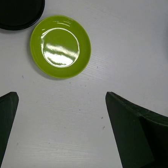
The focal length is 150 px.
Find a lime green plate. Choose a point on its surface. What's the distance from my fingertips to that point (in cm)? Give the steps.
Where the fingertips would meet: pixel (61, 95), depth ≈ 14.9 cm
Lime green plate: pixel (60, 46), depth ≈ 36.2 cm
Forward = object depth - fingertip depth = 36.2 - 14.9 = 21.3 cm
Right of the fingertips ≈ -1.0 cm
Down from the fingertips ≈ -9.5 cm
Distance = √(forward² + right² + down²) = √(21.3² + (-1.0)² + (-9.5)²) = 23.3 cm
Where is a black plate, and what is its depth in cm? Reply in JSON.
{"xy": [6, 3], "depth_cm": 32.1}
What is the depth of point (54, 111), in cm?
35.5
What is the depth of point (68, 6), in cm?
37.7
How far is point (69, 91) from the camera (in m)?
0.370
